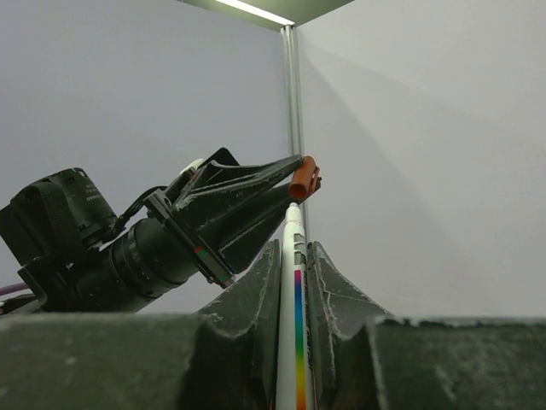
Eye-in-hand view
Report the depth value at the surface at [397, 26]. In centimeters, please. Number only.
77

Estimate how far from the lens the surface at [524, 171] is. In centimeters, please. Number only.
61

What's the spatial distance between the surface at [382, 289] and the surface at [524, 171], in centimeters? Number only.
40

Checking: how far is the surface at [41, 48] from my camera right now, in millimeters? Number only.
645

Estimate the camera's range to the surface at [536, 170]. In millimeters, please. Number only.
599

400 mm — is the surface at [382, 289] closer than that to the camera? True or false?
false

